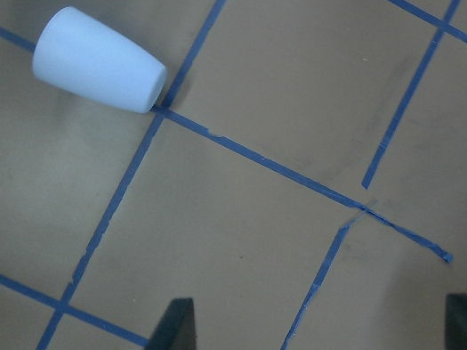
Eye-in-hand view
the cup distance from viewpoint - 15 inches
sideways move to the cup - left: 8 inches
